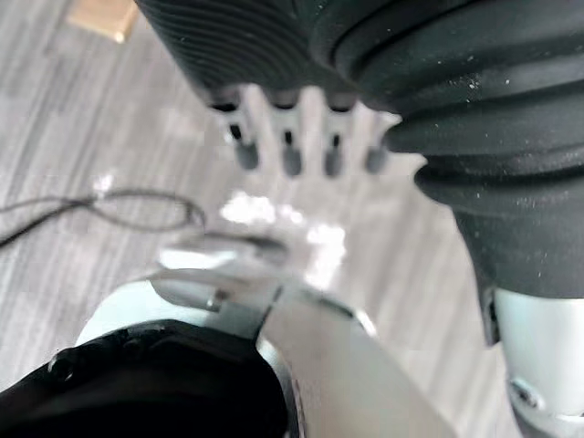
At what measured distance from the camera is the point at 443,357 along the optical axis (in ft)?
1.993

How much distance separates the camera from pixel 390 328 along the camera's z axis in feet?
1.951

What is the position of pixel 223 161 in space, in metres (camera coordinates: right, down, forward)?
(-0.154, -0.136, 0.554)

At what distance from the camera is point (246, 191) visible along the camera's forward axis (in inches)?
22.00

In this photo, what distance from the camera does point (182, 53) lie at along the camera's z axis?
0.269 ft

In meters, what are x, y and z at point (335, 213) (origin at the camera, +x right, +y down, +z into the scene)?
(0.074, -0.031, 0.573)

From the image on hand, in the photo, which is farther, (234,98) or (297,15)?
(234,98)

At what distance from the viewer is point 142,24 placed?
21.32 inches

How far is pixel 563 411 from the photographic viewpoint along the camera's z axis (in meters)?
0.080

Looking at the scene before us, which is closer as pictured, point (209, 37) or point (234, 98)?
point (209, 37)

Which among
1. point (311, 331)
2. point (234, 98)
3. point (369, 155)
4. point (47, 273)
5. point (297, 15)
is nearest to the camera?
point (297, 15)

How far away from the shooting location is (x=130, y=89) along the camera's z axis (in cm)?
54.1

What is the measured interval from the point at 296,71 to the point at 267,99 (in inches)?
1.05

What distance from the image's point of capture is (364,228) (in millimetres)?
578

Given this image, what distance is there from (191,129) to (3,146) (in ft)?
1.177

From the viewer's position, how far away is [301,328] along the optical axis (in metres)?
0.210

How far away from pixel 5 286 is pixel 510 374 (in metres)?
0.773

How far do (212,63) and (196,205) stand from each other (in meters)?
0.503

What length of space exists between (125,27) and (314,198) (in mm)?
498

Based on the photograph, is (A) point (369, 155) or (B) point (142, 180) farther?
(B) point (142, 180)

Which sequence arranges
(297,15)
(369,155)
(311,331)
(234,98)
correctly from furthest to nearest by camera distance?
1. (311,331)
2. (369,155)
3. (234,98)
4. (297,15)

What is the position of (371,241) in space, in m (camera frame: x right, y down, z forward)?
(0.152, 0.026, 0.580)

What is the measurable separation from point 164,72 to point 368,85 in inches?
24.44
